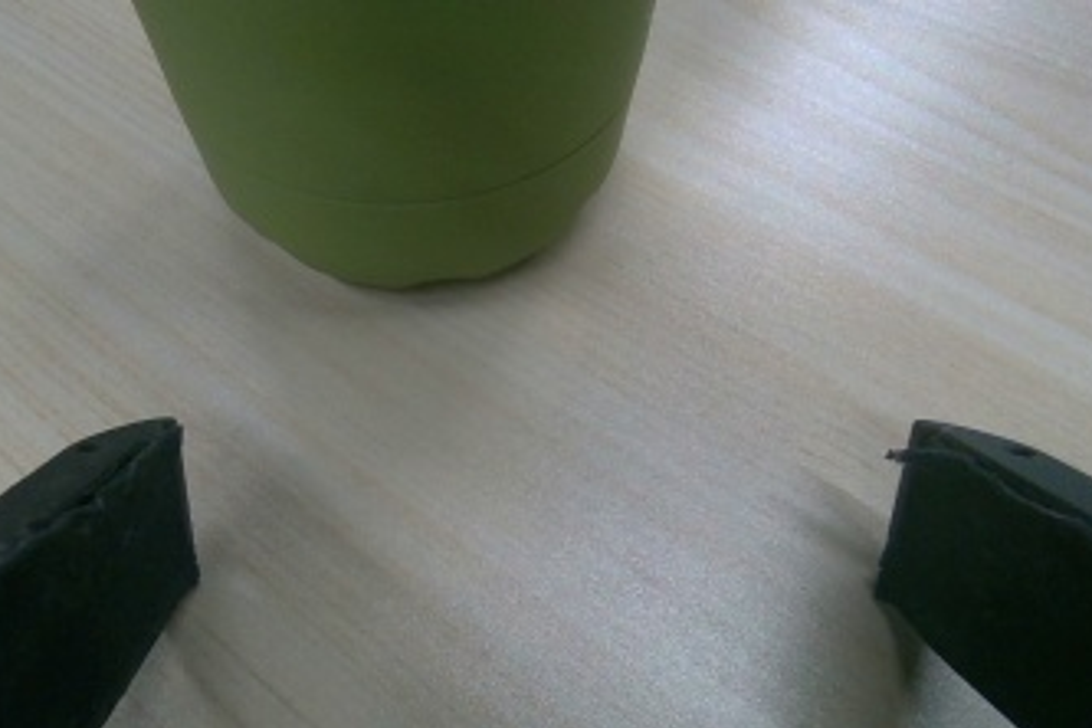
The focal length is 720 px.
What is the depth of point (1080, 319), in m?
0.116
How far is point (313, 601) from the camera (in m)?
0.096
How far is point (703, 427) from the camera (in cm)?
10.7
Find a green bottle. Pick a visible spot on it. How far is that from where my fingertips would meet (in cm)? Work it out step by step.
Where the fingertips would meet: at (524, 434), depth ≈ 11.2 cm
Green bottle: at (404, 122), depth ≈ 8.0 cm
Ahead = object depth − fingertip depth = 8.0 − 11.2 = -3.2 cm
Right of the fingertips ≈ -1.6 cm
Down from the fingertips ≈ -3.7 cm
Distance = √(ahead² + right² + down²) = √((-3.2)² + (-1.6)² + (-3.7)²) = 5.1 cm
